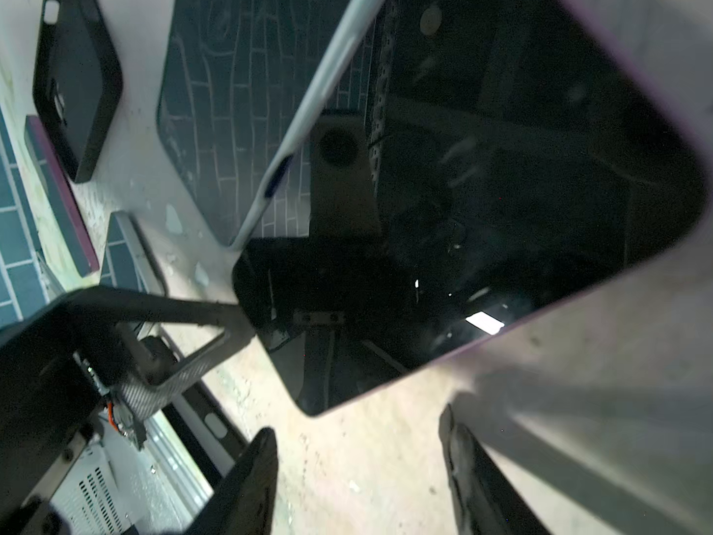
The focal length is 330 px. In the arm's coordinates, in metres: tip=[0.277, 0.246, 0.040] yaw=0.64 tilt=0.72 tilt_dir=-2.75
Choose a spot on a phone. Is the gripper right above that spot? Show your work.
Phone: at (515, 201)
Spot straight below the gripper: (403, 393)
Offset right in the picture ≈ 0.029 m
Offset up in the picture ≈ 0.064 m
Picture right, in the arm's axes = (cos(yaw), sin(yaw)) = (cos(0.64), sin(0.64)) = (0.802, 0.597)
Picture up, in the arm's axes = (-sin(yaw), cos(yaw)) = (-0.597, 0.802)
Move = offset right × picture right + offset up × picture up = 0.029 × (0.802, 0.597) + 0.064 × (-0.597, 0.802) = (-0.015, 0.069) m
Goal = tip + move = (0.277, 0.246) + (-0.015, 0.069) = (0.262, 0.315) m
Length of the move = √((-0.015)² + 0.069²) = 0.071 m
Lined up (within 0.02 m)? 0.071 ≥ 0.02, so no
